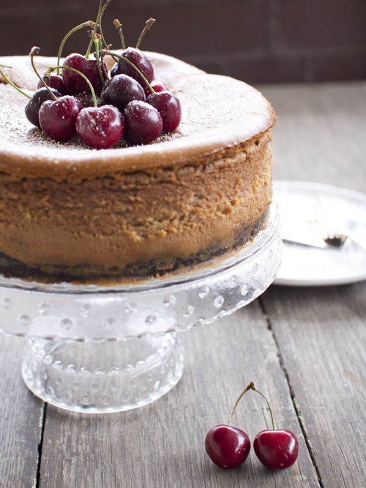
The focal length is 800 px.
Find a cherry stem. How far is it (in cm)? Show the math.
Position in the image: (69, 34)
Edges: (57, 73), (88, 20)
Size in the image = √((88 - 57)² + (73 - 20)²) = 61 px
Actual size ≈ 3.4 cm
Depth = focal length · actual size / size in the image = 800 · 3.4 / 61 = 44.6 cm
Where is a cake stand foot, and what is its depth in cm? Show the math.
Position in the image: (102, 372)
Edges: (23, 374), (183, 366)
Size in the image = √((183 - 23)² + (374 - 366)²) = 160 px
Actual size ≈ 10.4 cm
Depth = focal length · actual size / size in the image = 800 · 10.4 / 160 = 52.0 cm
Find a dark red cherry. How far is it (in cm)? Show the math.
Position in the image: (100, 126)
Edges: (76, 125), (123, 126)
Size in the image = √((123 - 76)² + (126 - 125)²) = 47 px
Actual size ≈ 2.5 cm
Depth = focal length · actual size / size in the image = 800 · 2.5 / 47 = 42.6 cm
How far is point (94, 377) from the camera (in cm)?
51.9
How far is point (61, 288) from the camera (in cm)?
42.6
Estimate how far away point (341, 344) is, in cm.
55.1
